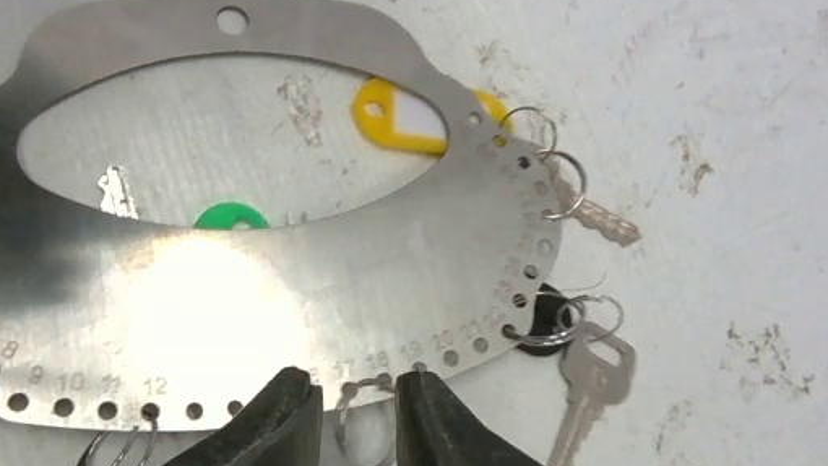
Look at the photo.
Pushing the black-headed key located at <539, 310> leftward: does that bring it nearer the image centre? -> Yes
For someone being photographed and looking back at this camera, is the flat silvery plate located at <223, 294> on their right or left? -> Right
If air were blown at the flat silvery plate located at <223, 294> from the photo's middle outward, which way would the flat silvery plate located at <223, 294> be pushed, left or right? -> Left
Does moving the black-headed key located at <539, 310> to the image centre require increasing its x-coordinate? -> No
